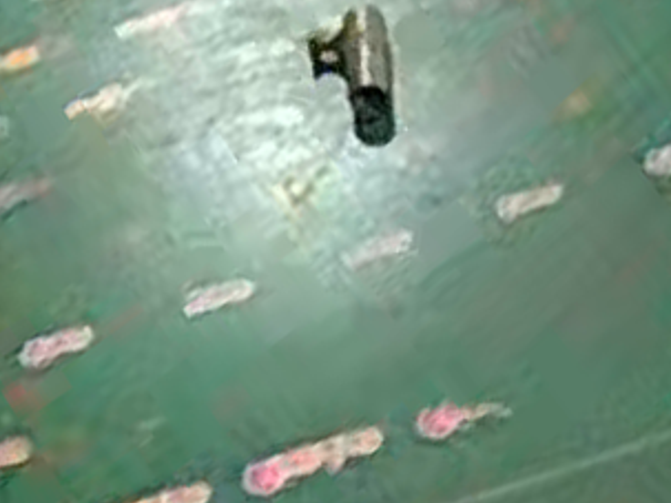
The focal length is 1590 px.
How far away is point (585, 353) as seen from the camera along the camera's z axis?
0.691 m

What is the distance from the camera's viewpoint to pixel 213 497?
66.4cm

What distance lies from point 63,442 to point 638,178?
0.295 m

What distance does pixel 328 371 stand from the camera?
2.326 feet

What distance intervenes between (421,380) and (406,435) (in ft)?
0.102

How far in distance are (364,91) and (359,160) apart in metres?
0.035

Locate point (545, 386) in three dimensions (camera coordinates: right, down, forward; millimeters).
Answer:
(90, 58, 681)

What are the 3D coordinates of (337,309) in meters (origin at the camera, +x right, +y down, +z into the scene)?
(0.001, 0.026, 0.730)

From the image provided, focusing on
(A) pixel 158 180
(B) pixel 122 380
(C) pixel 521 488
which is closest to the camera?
(C) pixel 521 488

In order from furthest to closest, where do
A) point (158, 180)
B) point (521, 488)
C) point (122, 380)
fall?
point (158, 180) → point (122, 380) → point (521, 488)

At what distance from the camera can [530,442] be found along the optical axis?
660mm

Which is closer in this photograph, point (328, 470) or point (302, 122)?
point (328, 470)

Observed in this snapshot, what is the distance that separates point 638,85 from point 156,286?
0.262m

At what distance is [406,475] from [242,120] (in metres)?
0.232

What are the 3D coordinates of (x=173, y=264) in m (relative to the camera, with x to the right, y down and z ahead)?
(-0.077, 0.006, 0.756)

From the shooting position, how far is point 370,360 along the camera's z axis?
70.9 centimetres

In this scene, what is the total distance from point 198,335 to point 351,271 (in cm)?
7.7

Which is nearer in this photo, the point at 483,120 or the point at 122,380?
the point at 122,380

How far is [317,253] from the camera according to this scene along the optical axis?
0.752 metres

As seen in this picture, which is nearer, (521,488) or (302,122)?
(521,488)

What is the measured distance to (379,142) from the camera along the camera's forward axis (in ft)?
2.600

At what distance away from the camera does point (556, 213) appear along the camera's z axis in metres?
0.748

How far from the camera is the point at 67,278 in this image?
758 millimetres
